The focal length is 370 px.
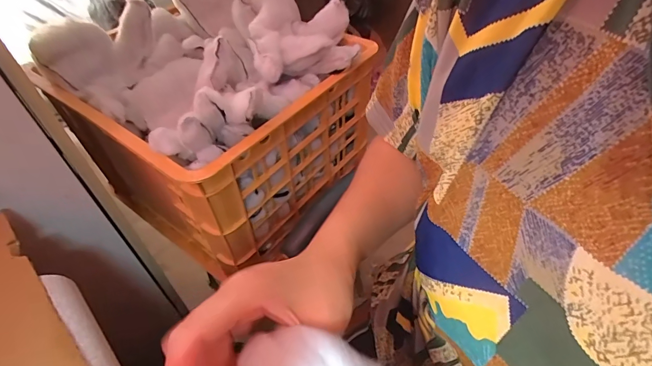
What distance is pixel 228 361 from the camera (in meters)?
0.200

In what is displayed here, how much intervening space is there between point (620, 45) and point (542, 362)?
0.166 m

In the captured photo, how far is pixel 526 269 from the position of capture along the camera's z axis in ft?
0.652

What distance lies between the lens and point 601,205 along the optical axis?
158 millimetres

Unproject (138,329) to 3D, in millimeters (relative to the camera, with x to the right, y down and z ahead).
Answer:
(-304, 238, 592)

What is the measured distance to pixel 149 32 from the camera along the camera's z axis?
1.900 ft

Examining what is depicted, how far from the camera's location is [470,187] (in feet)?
0.722

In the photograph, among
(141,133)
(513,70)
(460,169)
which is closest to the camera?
(513,70)

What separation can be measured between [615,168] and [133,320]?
0.650 metres

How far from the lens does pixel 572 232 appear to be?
0.568ft

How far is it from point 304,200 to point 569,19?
18.97 inches

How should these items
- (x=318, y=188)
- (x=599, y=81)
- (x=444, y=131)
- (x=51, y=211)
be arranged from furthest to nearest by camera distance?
(x=318, y=188) → (x=51, y=211) → (x=444, y=131) → (x=599, y=81)

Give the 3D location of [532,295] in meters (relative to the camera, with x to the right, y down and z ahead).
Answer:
(0.113, 0.061, 0.200)

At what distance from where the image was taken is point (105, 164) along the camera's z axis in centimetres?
68.5

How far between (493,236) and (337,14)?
472mm

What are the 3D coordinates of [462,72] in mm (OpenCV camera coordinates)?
(78, -63, 208)

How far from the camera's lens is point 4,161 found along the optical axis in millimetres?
400

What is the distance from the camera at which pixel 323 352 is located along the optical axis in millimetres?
185

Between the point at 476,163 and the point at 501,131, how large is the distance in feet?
0.079

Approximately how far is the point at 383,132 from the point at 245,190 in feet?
0.645

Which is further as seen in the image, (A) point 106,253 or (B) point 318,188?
(B) point 318,188

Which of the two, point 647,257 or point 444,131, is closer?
point 647,257

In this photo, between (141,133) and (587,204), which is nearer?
(587,204)
